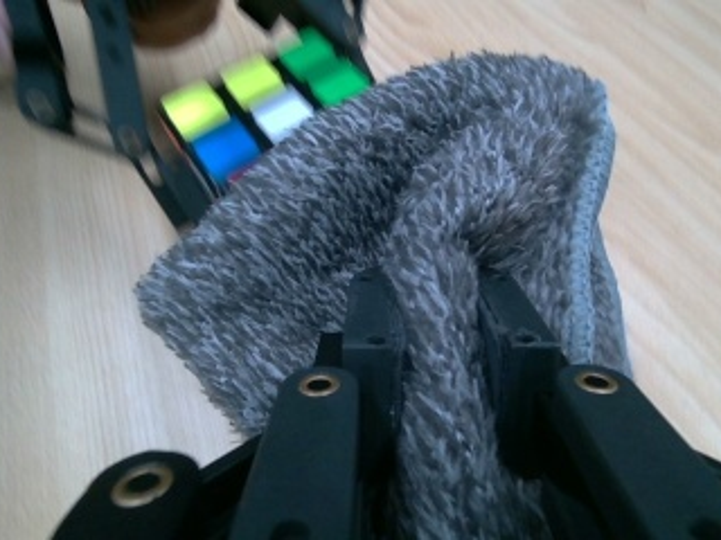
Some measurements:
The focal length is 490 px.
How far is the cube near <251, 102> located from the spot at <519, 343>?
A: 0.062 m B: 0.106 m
B

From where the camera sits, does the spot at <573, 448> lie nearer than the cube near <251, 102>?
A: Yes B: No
A

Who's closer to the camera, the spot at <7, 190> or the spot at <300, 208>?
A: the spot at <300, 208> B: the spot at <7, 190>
A

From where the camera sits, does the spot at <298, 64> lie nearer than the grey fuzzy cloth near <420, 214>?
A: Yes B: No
B

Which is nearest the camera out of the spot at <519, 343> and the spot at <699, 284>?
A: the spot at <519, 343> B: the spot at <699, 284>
A

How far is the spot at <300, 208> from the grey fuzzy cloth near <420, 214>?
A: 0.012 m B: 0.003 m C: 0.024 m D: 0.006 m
C

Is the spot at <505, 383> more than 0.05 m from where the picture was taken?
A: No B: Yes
B

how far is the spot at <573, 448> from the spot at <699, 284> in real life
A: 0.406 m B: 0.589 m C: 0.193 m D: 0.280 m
C

